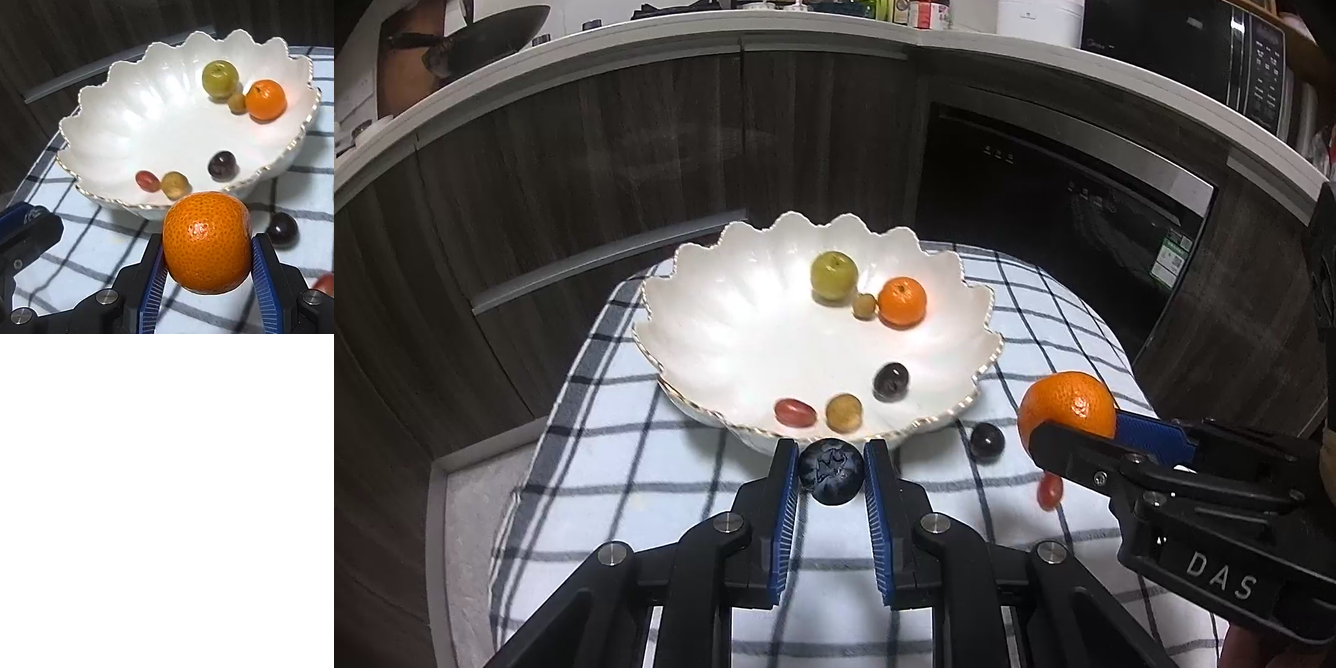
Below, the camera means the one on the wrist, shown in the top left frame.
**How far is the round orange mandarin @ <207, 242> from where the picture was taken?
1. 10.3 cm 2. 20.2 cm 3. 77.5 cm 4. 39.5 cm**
1

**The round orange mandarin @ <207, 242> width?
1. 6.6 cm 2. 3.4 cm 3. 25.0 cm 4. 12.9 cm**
2

